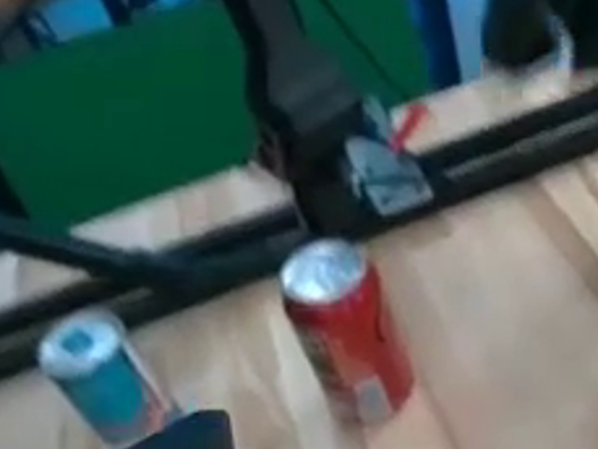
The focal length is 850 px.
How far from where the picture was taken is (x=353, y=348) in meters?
0.542

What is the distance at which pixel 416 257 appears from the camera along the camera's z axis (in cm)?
71.9

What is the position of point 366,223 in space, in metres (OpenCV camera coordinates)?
(0.061, -0.001, 0.752)

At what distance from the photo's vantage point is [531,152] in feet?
2.475

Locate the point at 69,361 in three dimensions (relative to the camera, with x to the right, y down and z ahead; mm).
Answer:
(-133, 83, 538)

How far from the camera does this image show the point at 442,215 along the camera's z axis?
752 mm

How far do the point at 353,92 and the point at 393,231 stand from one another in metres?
0.137

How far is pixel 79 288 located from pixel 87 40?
96.2 cm

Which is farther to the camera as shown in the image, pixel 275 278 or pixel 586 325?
pixel 275 278

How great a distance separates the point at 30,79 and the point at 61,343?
4.066 feet

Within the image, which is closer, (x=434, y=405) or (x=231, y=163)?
(x=434, y=405)

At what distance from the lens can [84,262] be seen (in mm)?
715

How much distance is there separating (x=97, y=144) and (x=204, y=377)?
1.156 m

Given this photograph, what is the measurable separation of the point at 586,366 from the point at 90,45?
1306 mm

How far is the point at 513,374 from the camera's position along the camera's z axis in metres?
0.584

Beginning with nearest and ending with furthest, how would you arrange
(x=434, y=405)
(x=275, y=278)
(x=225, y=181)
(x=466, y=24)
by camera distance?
(x=434, y=405), (x=275, y=278), (x=225, y=181), (x=466, y=24)

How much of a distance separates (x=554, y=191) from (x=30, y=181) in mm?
1308

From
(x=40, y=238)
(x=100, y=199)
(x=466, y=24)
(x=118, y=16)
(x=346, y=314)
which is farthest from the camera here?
(x=466, y=24)

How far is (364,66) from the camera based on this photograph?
1.767m

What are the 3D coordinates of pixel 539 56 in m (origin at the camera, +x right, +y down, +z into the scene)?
(0.079, -0.056, 0.277)

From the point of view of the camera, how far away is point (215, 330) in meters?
0.730

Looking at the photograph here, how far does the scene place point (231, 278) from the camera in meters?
0.754

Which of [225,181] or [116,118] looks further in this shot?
[116,118]
